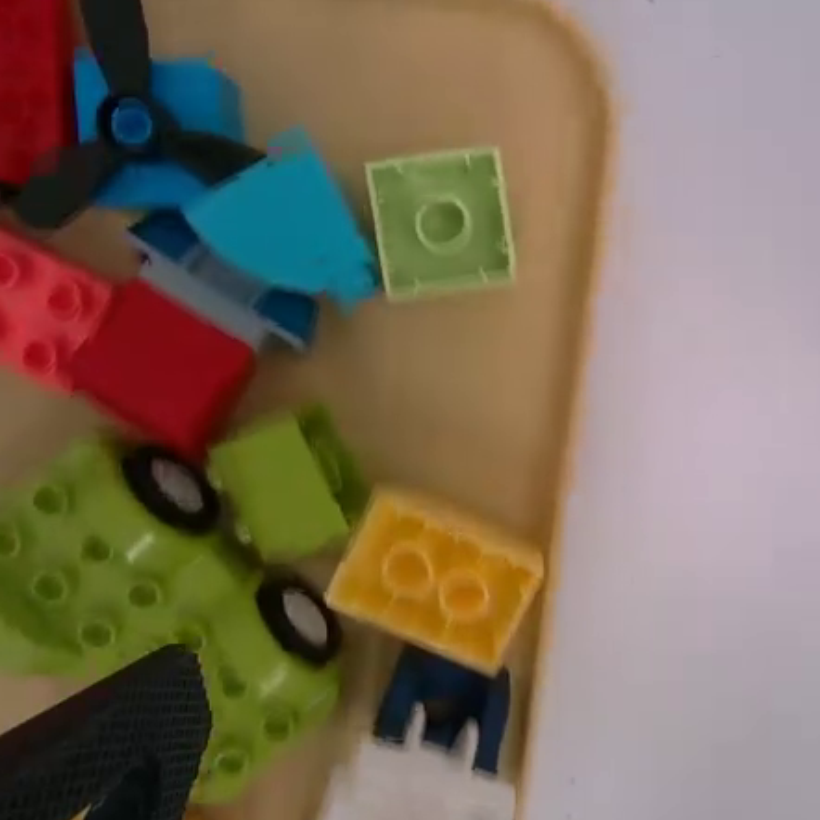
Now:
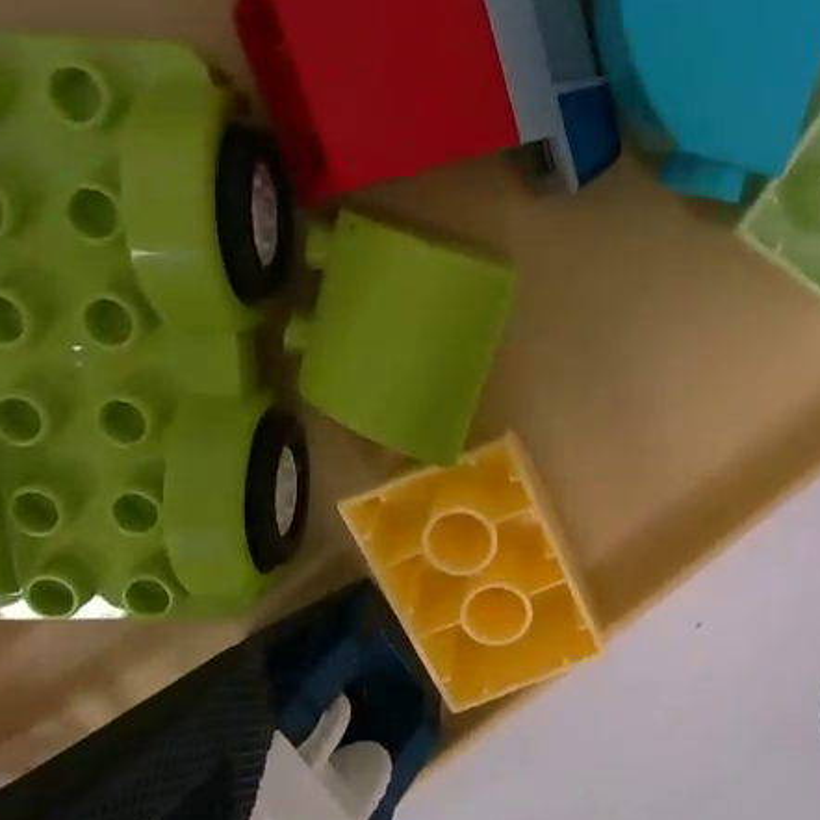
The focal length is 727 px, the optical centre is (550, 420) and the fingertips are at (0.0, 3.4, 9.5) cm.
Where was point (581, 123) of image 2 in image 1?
[282, 308]
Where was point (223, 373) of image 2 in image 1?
[218, 580]
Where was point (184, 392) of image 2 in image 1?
[206, 605]
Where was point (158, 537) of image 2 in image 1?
[253, 691]
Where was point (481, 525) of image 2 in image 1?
[411, 554]
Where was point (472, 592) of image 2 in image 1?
[440, 594]
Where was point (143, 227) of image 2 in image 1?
[120, 539]
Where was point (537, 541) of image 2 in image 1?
[449, 537]
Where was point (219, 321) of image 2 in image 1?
[192, 554]
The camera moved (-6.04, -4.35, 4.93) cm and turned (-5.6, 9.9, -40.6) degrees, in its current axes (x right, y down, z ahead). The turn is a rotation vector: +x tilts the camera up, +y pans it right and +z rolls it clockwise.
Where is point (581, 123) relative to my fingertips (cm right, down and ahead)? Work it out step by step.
Same point in image 1: (282, 308)
Lens distortion: small
Without the rotation = (282, 308) rotated by (5.6, -9.9, 40.6) degrees = (310, 19)
Parallax in x = 310 - 581 = -271 px
Pixels from centre = 310 - 550 = -240 px
Depth = (focal length * move right - pixels from centre * move ahead) / parallax = (727 * (-6.04) - (-240) * 4.93) / (-271) = (-4391.08 - (-1183.2)) / (-271) = -3207.88 / (-271) = 11.8 cm
Right of the camera = (x - centre x) * depth / focal length = (581 - 550) * 11.8 / 727 = 0.5 cm
Down from the camera = (y - centre y) * depth / focal length = (123 - 420) * 11.8 / 727 = -4.8 cm
Offset = (right, down, depth) - fingertips = (0.5, -4.8, 11.8) - (0.0, 3.4, 9.5) = (0.5, -8.2, 2.3) cm
Between the fingers? no
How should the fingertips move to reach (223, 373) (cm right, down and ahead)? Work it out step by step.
Same point in image 1: (218, 580)
Lens distortion: small
Without the rotation = (218, 580) rotated by (5.6, -9.9, 40.6) degrees = (58, 200)
Parallax in y = 200 - 373 = -173 px
Pixels from centre = 200 - 420 = -220 px
Depth = (focal length * move down - pixels from centre * move ahead) / parallax = (727 * (-4.35) - (-220) * 4.93) / (-173) = (-3162.45 - (-1084.6)) / (-173) = -2077.85 / (-173) = 12.0 cm
Right of the camera = (x - centre x) * depth / focal length = (223 - 550) * 12.0 / 727 = -5.4 cm
Down from the camera = (y - centre y) * depth / focal length = (373 - 420) * 12.0 / 727 = -0.8 cm
Offset = (right, down, depth) - fingertips = (-5.4, -0.8, 12.0) - (0.0, 3.4, 9.5) = (-5.4, -4.2, 2.5) cm
Between the fingers? no
